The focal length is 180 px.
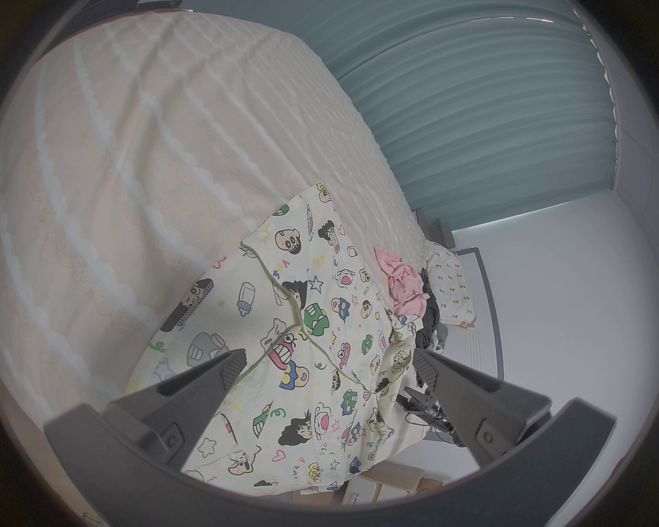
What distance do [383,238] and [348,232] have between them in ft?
0.752

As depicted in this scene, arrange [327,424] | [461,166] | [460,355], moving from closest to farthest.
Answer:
[327,424], [460,355], [461,166]

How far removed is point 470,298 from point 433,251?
1.486ft

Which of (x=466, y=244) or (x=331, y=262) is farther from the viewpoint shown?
(x=466, y=244)

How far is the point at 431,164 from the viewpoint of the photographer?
1.159 metres

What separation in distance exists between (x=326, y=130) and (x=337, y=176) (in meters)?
0.172

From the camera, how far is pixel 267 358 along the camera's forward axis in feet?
0.609

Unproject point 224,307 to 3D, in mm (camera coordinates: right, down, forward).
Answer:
(-107, 45, 164)

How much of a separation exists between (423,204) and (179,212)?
182.9cm

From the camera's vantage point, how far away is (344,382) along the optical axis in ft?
0.926

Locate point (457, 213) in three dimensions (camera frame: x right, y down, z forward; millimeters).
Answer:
(1274, -495, 1492)

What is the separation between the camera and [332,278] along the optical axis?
0.317 meters

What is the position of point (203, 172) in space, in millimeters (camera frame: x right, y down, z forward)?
(-150, -109, 171)

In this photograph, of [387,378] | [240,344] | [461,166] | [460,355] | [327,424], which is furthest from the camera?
[461,166]

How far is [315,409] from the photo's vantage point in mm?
220

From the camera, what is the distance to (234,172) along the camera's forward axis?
0.678ft

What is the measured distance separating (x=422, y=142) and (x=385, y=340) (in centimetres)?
136.1

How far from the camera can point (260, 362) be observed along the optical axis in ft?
0.586

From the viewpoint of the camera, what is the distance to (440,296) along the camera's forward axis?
1.020 meters

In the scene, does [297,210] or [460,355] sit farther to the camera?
[460,355]

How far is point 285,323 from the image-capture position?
0.220 m

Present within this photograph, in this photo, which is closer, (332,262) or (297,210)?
(297,210)

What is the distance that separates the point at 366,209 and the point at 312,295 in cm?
37.3
